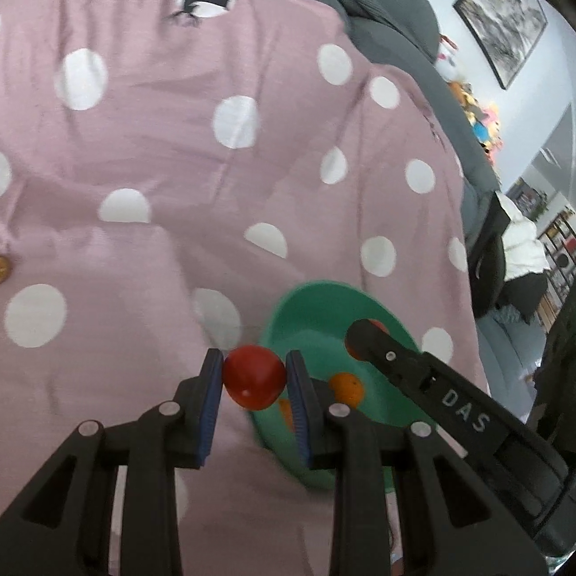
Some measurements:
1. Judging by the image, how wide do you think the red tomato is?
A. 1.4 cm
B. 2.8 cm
B
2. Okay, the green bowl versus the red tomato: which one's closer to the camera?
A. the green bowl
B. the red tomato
B
